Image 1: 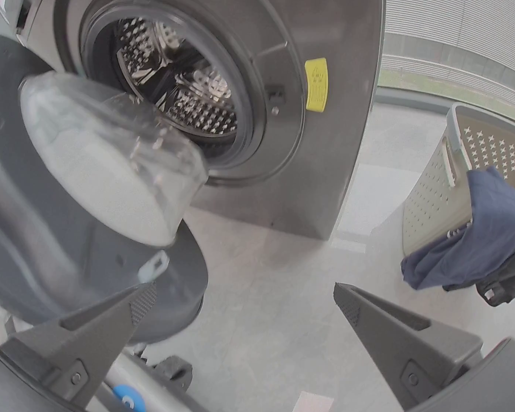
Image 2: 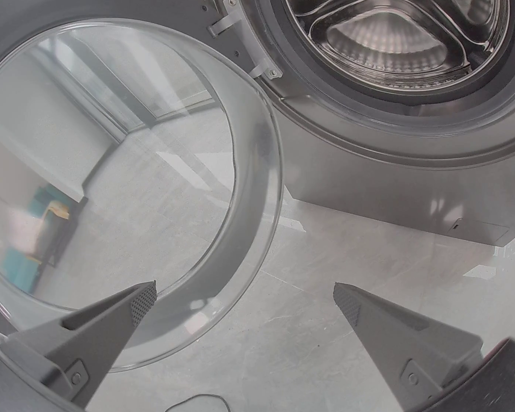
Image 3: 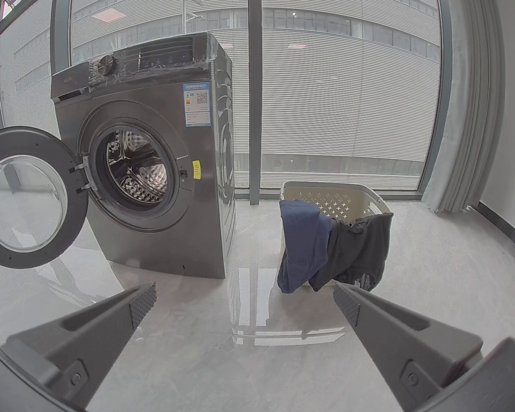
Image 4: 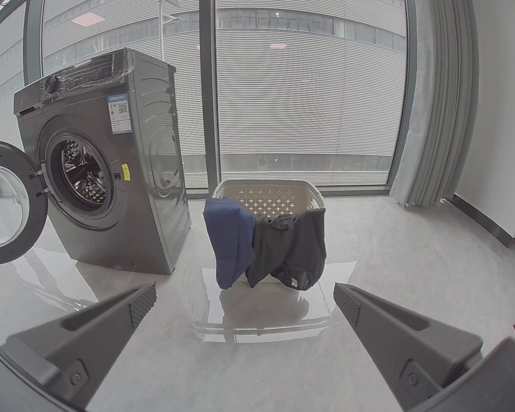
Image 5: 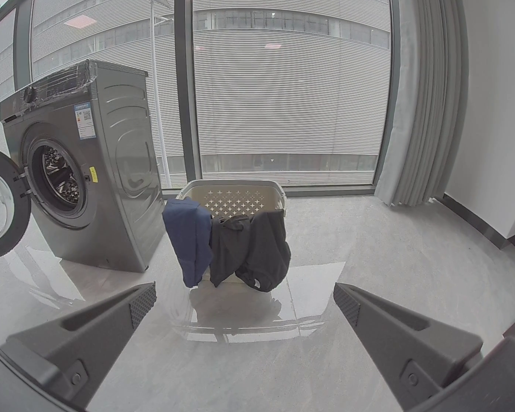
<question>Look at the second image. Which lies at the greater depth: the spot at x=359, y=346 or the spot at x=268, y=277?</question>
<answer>spot at x=268, y=277</answer>
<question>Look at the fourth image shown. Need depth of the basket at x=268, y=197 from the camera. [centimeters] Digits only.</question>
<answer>83.0</answer>
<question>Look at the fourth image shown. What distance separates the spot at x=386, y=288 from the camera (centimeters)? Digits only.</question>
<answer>71.9</answer>
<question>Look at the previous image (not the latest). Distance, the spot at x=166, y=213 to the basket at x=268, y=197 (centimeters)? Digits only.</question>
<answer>42.9</answer>
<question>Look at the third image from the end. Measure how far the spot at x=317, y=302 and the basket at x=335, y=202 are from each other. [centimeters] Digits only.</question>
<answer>41.6</answer>
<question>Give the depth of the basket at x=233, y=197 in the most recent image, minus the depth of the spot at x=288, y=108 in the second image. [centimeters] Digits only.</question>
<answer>53.0</answer>
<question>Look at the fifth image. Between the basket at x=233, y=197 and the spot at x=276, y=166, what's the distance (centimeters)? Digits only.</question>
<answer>66.2</answer>
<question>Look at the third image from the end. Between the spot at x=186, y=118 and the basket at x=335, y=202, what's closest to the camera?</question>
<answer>spot at x=186, y=118</answer>
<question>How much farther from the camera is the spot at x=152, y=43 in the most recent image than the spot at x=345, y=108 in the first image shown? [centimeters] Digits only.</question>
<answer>65.7</answer>
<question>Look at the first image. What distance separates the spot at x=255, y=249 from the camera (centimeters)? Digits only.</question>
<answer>60.0</answer>
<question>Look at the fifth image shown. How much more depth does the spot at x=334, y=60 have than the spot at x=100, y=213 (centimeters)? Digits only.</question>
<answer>47.5</answer>
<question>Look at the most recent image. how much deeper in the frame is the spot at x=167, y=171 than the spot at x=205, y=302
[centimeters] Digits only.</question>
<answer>62.6</answer>
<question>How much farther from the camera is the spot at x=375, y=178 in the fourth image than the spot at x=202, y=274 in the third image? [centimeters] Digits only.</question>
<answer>77.1</answer>
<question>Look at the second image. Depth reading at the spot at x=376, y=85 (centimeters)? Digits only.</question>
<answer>23.9</answer>
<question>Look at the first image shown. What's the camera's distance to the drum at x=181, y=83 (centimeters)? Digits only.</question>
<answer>52.4</answer>
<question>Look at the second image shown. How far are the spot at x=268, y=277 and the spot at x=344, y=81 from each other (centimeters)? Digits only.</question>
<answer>48.8</answer>
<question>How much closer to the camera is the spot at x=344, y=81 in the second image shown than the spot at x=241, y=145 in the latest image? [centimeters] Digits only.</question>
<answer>103.2</answer>
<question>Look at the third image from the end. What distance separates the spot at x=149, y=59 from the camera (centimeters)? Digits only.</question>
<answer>35.0</answer>
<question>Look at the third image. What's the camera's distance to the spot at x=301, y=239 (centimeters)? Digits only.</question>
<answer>55.4</answer>
